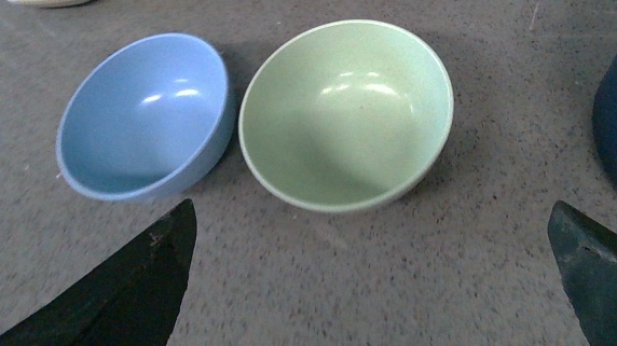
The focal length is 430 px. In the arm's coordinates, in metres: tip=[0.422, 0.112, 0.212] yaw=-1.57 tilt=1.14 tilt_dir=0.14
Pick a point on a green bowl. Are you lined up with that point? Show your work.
Green bowl: pixel (344, 121)
Going straight down, the gripper lands at: (423, 325)
Gap right in the picture ~ -0.041 m
Gap up in the picture ~ 0.135 m
Picture right, in the arm's axes = (cos(yaw), sin(yaw)) = (cos(-1.57), sin(-1.57)) = (0.001, -1.000)
Picture up, in the arm's axes = (-sin(yaw), cos(yaw)) = (1.000, 0.001)
Move = gap right * picture right + gap up * picture up = -0.041 * (0.001, -1.000) + 0.135 * (1.000, 0.001) = (0.135, 0.041) m
Target = tip + move = (0.422, 0.112) + (0.135, 0.041) = (0.557, 0.153) m
Distance to move = sqrt(0.135**2 + 0.041**2) = 0.141 m
Lined up (within 0.02 m)? 0.141 >= 0.02, so no
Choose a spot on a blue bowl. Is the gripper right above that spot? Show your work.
Blue bowl: pixel (146, 126)
Going straight down, the gripper lands at: (423, 325)
Gap right in the picture ~ -0.202 m
Gap up in the picture ~ 0.147 m
Picture right, in the arm's axes = (cos(yaw), sin(yaw)) = (cos(-1.57), sin(-1.57)) = (0.001, -1.000)
Picture up, in the arm's axes = (-sin(yaw), cos(yaw)) = (1.000, 0.001)
Move = gap right * picture right + gap up * picture up = -0.202 * (0.001, -1.000) + 0.147 * (1.000, 0.001) = (0.147, 0.202) m
Target = tip + move = (0.422, 0.112) + (0.147, 0.202) = (0.569, 0.314) m
Distance to move = sqrt(0.147**2 + 0.202**2) = 0.250 m
Lined up (within 0.02 m)? 0.250 >= 0.02, so no
